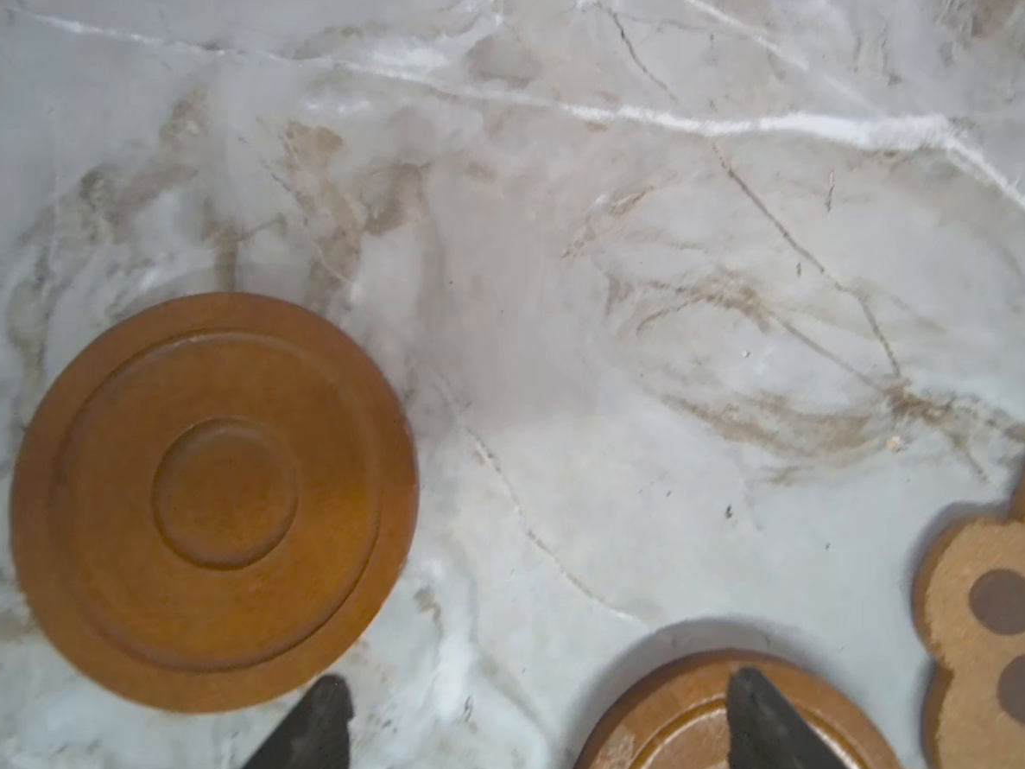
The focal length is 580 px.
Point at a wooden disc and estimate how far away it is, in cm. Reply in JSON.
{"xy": [214, 486], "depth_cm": 16.6}
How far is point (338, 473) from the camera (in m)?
0.168
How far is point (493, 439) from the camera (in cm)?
18.3
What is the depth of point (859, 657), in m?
0.187
